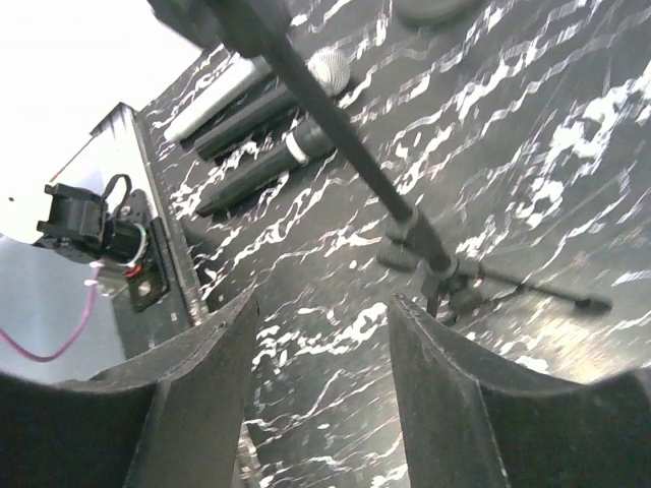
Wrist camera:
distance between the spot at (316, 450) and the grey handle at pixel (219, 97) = 47.2 cm.
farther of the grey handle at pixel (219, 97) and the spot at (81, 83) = The spot at (81, 83).
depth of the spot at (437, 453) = 8.0 cm.
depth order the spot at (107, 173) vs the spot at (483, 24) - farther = The spot at (107, 173).
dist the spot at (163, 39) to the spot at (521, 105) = 58.8 cm.
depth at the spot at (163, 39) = 67.0 cm.
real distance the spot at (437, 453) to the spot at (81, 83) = 80.8 cm.
